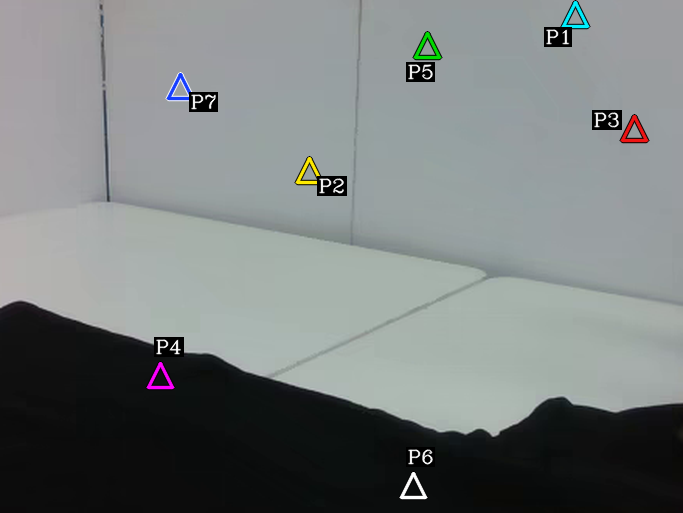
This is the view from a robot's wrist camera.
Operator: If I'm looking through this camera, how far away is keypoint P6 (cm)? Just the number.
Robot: 49
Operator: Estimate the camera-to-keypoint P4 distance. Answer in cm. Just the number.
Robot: 62
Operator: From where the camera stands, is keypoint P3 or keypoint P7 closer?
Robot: keypoint P3
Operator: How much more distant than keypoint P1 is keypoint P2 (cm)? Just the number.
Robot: 18
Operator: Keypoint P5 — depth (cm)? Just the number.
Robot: 95
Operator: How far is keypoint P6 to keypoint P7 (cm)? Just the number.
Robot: 75
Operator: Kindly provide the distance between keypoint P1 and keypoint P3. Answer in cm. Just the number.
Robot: 12
